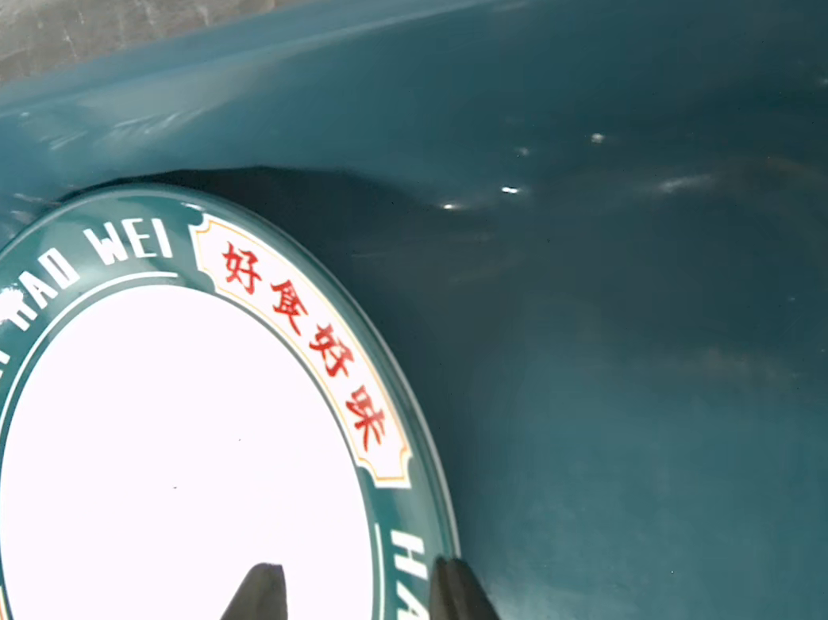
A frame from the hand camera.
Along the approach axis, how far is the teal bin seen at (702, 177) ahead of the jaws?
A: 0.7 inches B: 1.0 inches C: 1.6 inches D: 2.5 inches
D

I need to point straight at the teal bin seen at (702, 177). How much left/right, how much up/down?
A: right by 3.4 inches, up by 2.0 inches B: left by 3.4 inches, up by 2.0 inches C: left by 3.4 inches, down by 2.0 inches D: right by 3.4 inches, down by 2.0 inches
A

